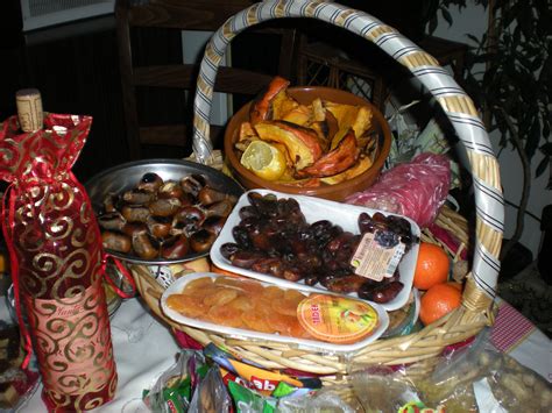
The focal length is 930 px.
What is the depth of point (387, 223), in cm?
112.7
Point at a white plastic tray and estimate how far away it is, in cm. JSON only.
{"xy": [263, 335], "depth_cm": 99.9}
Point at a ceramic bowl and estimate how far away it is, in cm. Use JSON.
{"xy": [324, 189], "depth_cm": 120.1}
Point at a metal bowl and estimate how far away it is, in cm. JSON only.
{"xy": [165, 172], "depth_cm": 125.4}
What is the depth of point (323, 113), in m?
1.30
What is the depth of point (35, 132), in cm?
91.5
